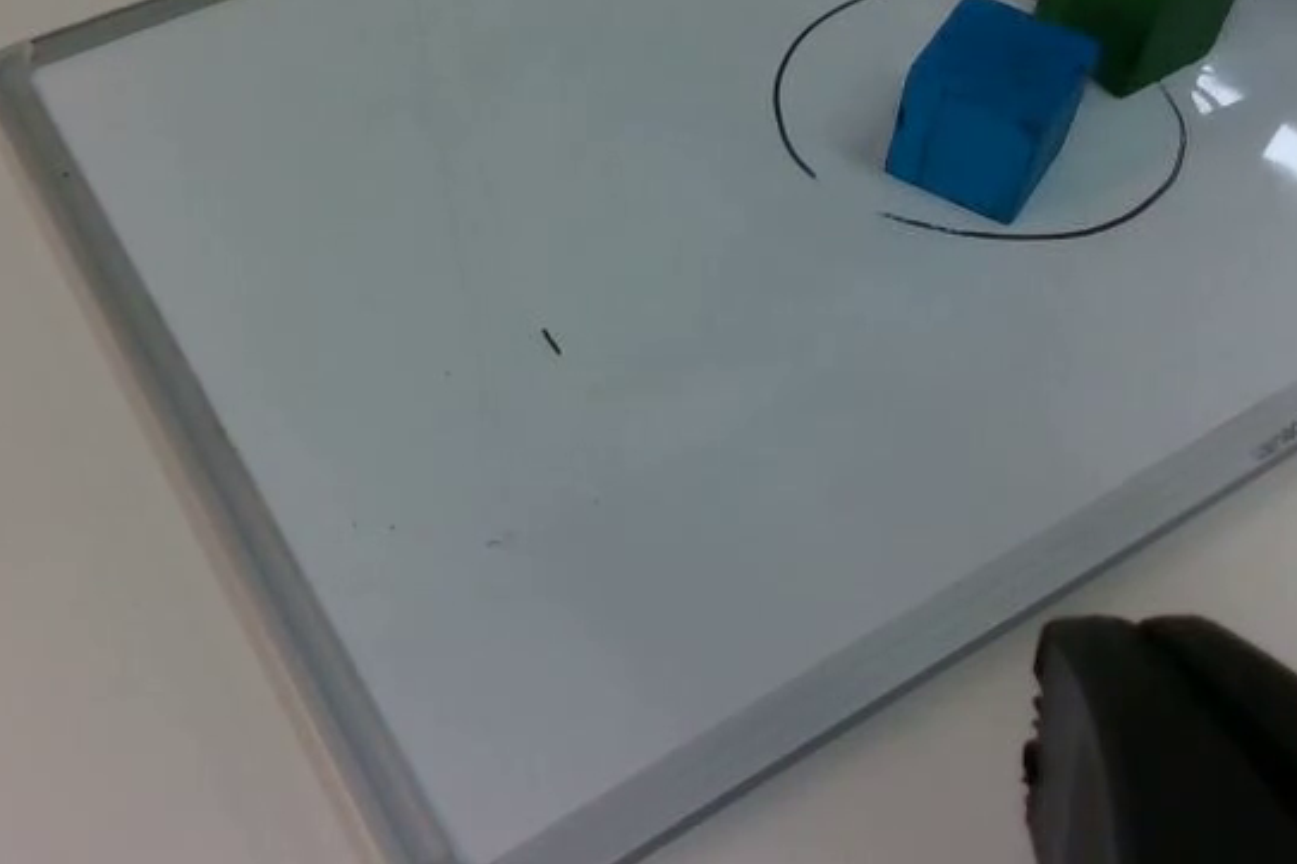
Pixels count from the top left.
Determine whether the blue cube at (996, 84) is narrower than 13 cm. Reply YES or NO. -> YES
